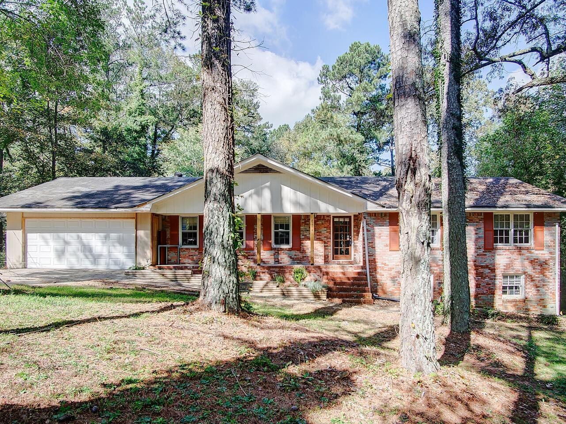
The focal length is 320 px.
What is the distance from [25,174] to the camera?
2050 cm

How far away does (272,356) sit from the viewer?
4.39m

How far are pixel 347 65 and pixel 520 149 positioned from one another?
13.2m

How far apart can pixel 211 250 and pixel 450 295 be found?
650 centimetres

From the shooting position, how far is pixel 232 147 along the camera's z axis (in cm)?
597

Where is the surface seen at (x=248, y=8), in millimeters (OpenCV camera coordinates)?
(-776, -4593, 7225)

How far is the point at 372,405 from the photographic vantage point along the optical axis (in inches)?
137

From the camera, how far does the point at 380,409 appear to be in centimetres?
343

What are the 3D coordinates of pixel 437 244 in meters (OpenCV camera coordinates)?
(6.37, 1.33, 13.25)

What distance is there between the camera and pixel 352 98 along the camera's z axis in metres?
24.2

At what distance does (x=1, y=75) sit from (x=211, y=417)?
1222 centimetres

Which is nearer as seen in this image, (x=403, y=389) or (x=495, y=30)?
(x=403, y=389)

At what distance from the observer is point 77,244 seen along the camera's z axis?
13807 millimetres

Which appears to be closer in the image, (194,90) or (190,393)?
(190,393)

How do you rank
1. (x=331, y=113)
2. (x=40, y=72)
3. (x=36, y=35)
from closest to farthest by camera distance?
(x=36, y=35)
(x=40, y=72)
(x=331, y=113)

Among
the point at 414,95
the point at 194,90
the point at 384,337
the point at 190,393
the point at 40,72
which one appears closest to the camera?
the point at 190,393

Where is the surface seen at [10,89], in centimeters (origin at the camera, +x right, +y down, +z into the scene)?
(-1083, -488, 1277)

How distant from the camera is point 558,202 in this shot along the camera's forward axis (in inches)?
520

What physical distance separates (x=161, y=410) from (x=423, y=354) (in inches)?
128

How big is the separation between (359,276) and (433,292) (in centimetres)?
355

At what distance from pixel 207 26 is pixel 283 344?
18.8ft

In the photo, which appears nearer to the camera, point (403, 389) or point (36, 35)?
point (403, 389)

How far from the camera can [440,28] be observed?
8.99 metres
